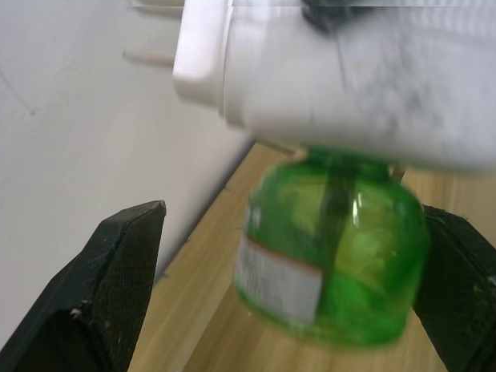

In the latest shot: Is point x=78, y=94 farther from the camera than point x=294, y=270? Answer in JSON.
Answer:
{"estimate": true}
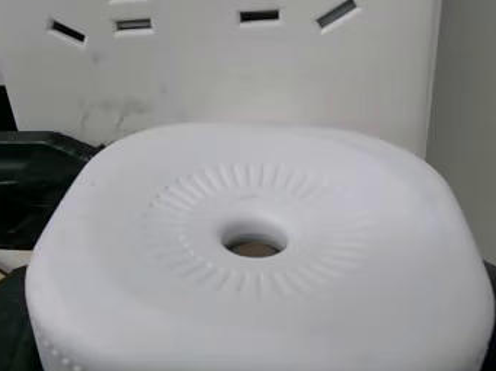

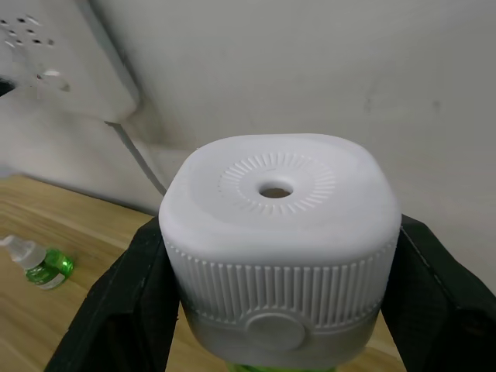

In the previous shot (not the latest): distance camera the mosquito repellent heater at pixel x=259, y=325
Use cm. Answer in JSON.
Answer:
{"estimate_cm": 6.1}
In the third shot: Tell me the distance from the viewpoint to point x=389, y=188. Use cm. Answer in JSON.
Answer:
{"estimate_cm": 7.2}
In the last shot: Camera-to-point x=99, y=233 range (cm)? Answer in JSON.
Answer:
{"estimate_cm": 37.8}
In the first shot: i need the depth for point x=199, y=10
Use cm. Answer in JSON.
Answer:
{"estimate_cm": 6.0}
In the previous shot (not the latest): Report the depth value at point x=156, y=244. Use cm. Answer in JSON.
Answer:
{"estimate_cm": 7.0}
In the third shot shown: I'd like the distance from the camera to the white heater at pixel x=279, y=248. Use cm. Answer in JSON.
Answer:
{"estimate_cm": 5.8}
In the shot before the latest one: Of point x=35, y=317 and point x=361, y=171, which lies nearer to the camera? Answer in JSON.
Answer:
{"estimate": "point x=35, y=317"}
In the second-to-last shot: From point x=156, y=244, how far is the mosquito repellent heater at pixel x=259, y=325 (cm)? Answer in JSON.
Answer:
{"estimate_cm": 1.7}
